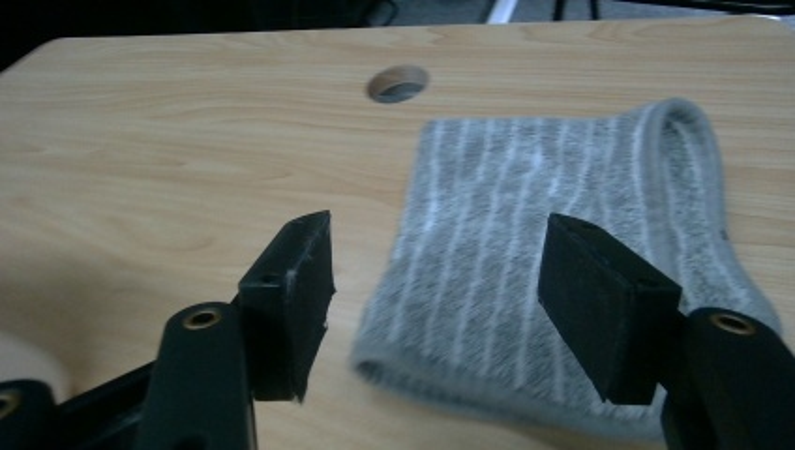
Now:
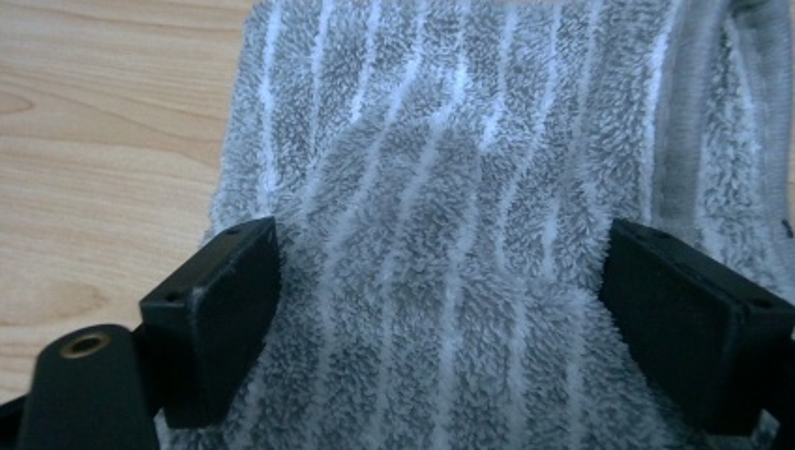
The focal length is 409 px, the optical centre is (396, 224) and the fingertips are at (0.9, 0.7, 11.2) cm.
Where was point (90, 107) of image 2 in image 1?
[321, 174]
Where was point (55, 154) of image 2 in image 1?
[305, 199]
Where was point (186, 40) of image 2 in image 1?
[370, 136]
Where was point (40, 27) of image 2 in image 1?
[289, 132]
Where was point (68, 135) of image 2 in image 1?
[310, 189]
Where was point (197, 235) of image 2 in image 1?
[389, 241]
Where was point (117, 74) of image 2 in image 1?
[333, 156]
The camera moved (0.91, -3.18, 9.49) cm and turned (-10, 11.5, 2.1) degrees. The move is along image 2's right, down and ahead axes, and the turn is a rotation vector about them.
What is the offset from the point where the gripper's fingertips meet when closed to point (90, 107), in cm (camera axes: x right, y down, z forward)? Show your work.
Same point in image 1: (321, 174)
Lens distortion: small
Without the rotation = (321, 174) rotated by (10, -11.5, -2.1) degrees = (223, 98)
Parallax in x = 223 − 90 = 133 px
Pixels from centre = 223 − 396 = -173 px
Depth = (focal length × move right − pixels from centre × move ahead) ÷ parallax = (409 × 0.91 − (-173) × 9.49) ÷ 133 = (372.19 − (-1641.77)) ÷ 133 = 2013.96 ÷ 133 = 15.1 cm
Right of the camera = (x − centre x) × depth ÷ focal length = (90 − 396) × 15.1 ÷ 409 = -11.3 cm
Down from the camera = (y − centre y) × depth ÷ focal length = (107 − 224) × 15.1 ÷ 409 = -4.3 cm
From the fingertips = (right, down, depth) − fingertips = (-11.3, -4.3, 15.1) − (0.9, 0.7, 11.2) = (-12.2, -5.0, 3.9) cm
Between the fingers? no
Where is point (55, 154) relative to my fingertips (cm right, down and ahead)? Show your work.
Same point in image 1: (305, 199)
Lens distortion: small
Without the rotation = (305, 199) rotated by (10, -11.5, -2.1) degrees = (207, 127)
Parallax in x = 207 − 55 = 152 px
Pixels from centre = 207 − 396 = -189 px
Depth = (focal length × move right − pixels from centre × move ahead) ÷ parallax = (409 × 0.91 − (-189) × 9.49) ÷ 152 = (372.19 − (-1793.61)) ÷ 152 = 2165.8 ÷ 152 = 14.2 cm
Right of the camera ≈ -12.0 cm
Down from the camera ≈ -2.5 cm
From the fingertips = (right, down, depth) − fingertips = (-12.0, -2.5, 14.2) − (0.9, 0.7, 11.2) = (-12.9, -3.2, 3.0) cm
Between the fingers? no
